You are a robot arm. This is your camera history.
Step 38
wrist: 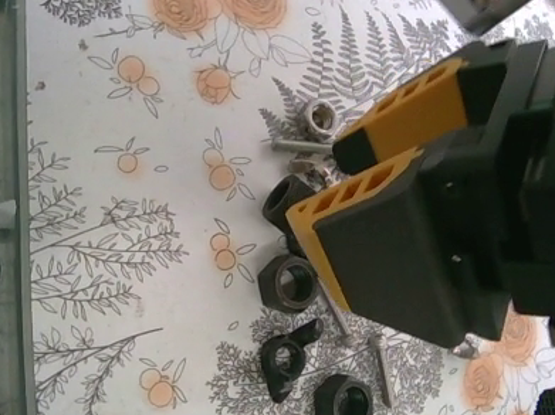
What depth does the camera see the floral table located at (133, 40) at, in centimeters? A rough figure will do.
24 centimetres from the camera.
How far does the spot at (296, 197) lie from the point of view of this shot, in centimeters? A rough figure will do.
Approximately 24 centimetres.
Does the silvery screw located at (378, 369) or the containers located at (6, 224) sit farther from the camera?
The more distant is the silvery screw.
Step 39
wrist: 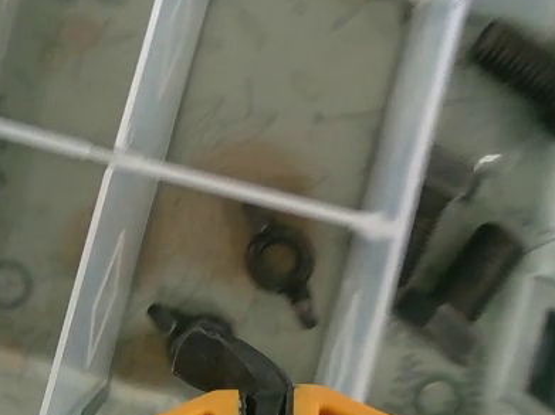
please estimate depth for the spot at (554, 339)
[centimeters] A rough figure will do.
About 16 centimetres.
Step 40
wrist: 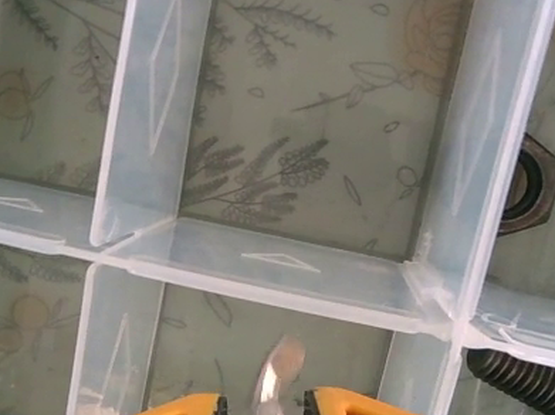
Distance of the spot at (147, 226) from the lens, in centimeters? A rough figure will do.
Close to 12 centimetres.
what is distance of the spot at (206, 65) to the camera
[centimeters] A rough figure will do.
Roughly 15 centimetres from the viewpoint.
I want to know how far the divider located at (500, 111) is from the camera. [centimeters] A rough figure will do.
Close to 10 centimetres.
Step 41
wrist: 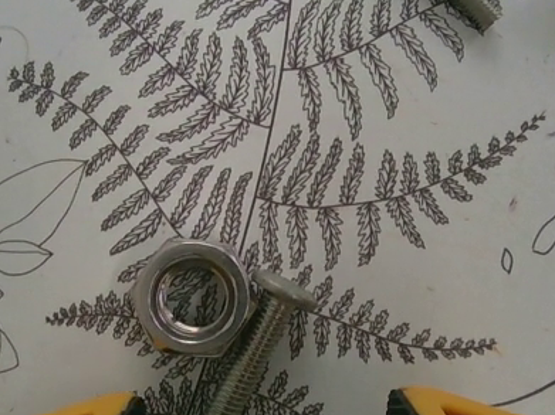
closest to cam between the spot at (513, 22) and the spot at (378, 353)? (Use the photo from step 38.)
Closer: the spot at (378, 353)
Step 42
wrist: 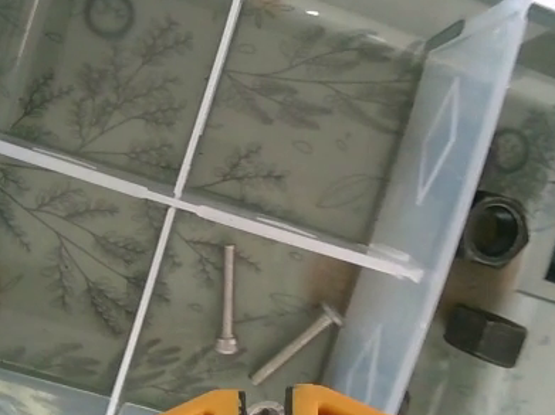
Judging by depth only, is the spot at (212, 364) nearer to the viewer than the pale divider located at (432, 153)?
No.
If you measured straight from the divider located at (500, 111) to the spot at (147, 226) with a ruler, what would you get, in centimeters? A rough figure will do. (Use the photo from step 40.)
I get 7 centimetres.
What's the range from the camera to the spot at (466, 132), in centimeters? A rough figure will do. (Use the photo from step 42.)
Depth: 14 centimetres.
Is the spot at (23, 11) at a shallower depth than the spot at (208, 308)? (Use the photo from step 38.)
Yes.
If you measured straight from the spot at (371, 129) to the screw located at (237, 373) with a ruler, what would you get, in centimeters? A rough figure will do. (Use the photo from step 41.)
I get 5 centimetres.
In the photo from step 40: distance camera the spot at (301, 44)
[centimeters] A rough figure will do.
Somewhere near 15 centimetres.
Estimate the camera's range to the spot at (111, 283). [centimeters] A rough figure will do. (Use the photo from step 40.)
Approximately 11 centimetres.
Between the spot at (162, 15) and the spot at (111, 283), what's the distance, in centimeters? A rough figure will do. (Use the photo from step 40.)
approx 5 centimetres
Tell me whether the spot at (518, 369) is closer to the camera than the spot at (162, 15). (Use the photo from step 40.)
No.
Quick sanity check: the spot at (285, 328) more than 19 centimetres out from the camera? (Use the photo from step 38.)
Yes.
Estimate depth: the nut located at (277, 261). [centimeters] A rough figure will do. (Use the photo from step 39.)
It's about 17 centimetres away.
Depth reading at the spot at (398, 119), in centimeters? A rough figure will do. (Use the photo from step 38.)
That's 21 centimetres.
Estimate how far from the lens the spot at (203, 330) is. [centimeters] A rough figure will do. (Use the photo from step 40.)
Looks like 16 centimetres.
